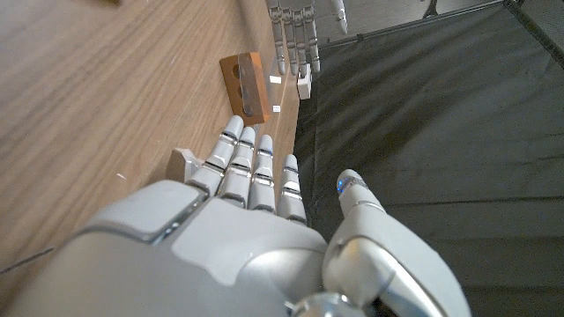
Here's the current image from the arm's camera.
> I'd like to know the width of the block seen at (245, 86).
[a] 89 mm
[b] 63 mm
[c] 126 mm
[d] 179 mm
[b]
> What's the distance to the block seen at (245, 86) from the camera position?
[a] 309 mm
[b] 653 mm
[a]
